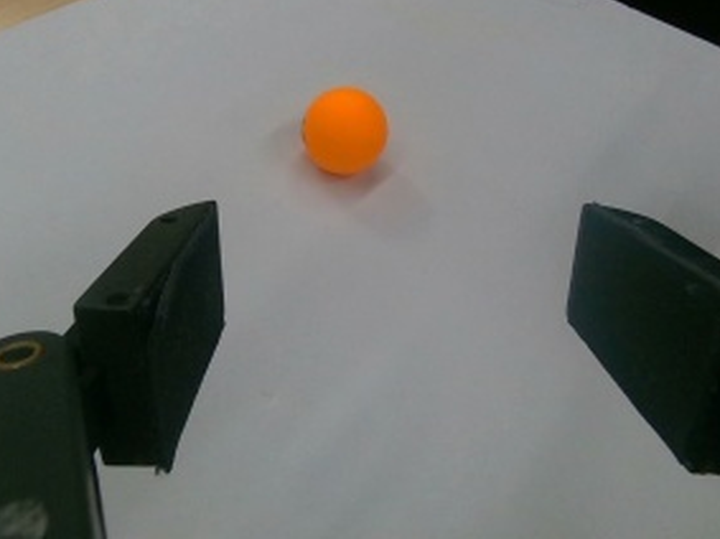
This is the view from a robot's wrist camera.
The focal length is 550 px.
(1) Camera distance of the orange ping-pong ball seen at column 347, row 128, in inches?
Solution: 9.7
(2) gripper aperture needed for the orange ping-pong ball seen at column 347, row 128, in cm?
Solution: 3.8
